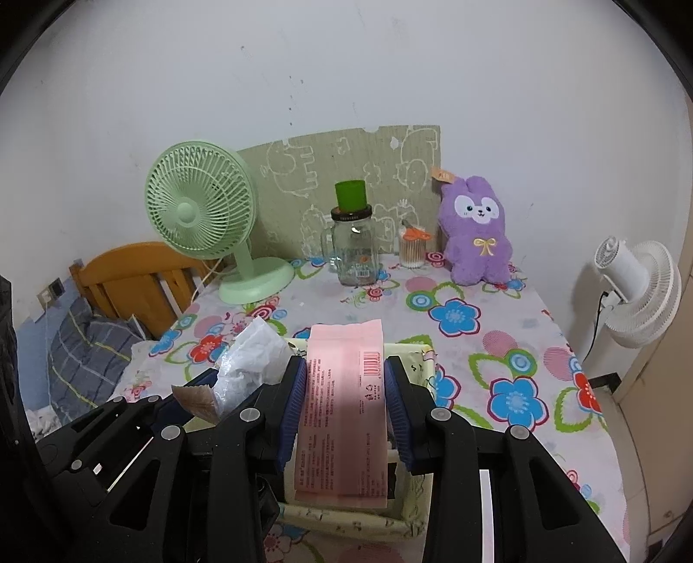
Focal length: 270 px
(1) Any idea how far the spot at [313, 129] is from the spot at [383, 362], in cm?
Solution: Looks like 51.4 cm.
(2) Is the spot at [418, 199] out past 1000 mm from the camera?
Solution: No
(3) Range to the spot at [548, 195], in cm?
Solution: Roughly 45.1 cm from the viewpoint.
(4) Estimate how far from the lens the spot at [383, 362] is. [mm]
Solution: It's 121 mm away.
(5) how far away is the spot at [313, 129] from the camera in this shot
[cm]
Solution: I'd say 46.5 cm.
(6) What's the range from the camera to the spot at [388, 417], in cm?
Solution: 10.6 cm.
